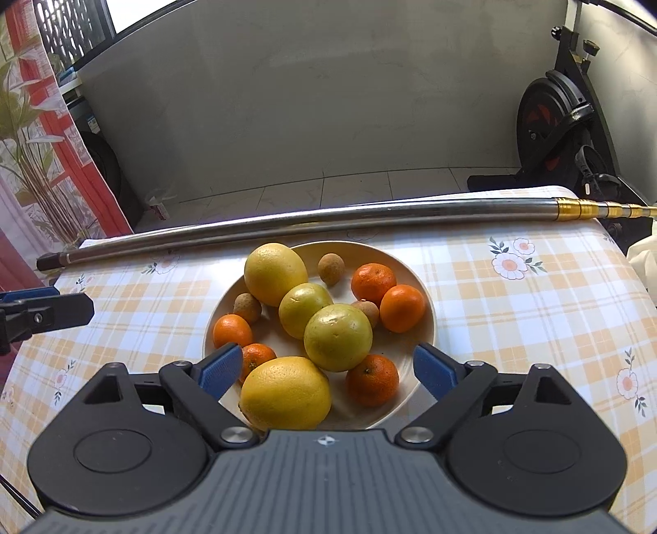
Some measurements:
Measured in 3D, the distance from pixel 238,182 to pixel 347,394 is 1.41 metres.
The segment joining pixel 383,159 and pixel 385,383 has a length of 1.27 metres.
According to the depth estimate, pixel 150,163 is 1.35 metres from the camera.
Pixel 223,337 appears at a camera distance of 0.24 metres.
